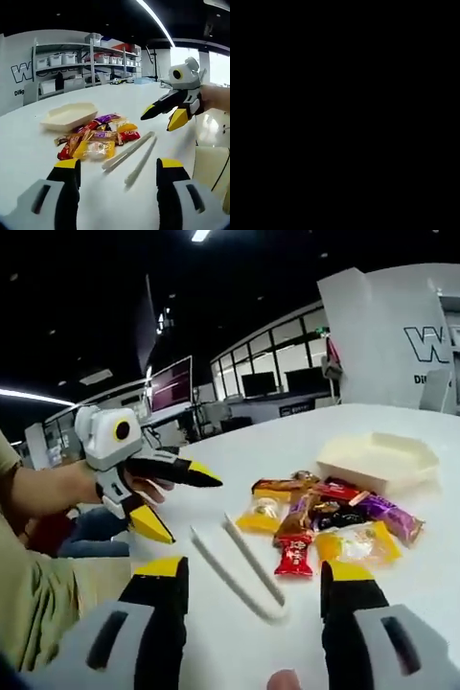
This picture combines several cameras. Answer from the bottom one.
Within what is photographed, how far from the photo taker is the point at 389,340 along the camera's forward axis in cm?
155.7

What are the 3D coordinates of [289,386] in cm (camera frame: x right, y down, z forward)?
(107.8, -137.1, 345.8)

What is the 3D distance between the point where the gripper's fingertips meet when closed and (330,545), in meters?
0.06

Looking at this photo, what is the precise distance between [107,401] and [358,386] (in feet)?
16.86

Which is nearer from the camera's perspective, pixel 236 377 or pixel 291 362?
pixel 291 362

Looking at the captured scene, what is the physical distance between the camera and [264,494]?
0.26 metres

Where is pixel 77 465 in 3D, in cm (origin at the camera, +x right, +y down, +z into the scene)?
(-21.7, 0.4, 22.6)

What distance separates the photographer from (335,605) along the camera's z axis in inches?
2.28

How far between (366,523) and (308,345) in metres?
3.98

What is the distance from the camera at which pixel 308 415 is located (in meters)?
0.83

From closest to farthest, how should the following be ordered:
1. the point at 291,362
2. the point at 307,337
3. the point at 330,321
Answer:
the point at 330,321
the point at 307,337
the point at 291,362

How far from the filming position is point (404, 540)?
120 mm

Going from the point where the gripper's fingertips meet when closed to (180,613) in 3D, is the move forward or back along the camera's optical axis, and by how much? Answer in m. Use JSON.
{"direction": "back", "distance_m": 0.052}

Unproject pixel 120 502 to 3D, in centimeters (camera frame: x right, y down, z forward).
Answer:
(-11.2, 4.2, 18.3)

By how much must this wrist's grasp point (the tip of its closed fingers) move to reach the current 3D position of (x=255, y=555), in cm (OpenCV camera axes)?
(-0.3, 2.5, 4.6)

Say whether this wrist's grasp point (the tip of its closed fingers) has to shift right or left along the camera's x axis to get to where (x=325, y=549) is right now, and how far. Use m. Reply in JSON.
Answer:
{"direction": "right", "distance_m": 0.054}

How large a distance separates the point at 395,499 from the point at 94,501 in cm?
39.5

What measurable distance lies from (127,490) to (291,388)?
3.71m

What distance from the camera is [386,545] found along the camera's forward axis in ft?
0.39

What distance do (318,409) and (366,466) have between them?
2.488ft

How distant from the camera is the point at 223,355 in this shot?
15.974ft

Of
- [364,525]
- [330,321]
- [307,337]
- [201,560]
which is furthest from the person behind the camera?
[307,337]

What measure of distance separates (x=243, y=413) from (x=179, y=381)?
6.415 feet

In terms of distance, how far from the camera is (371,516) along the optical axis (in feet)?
0.54

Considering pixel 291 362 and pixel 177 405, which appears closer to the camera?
pixel 177 405

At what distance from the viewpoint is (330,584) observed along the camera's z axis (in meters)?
0.07

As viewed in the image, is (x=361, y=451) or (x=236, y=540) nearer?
(x=236, y=540)
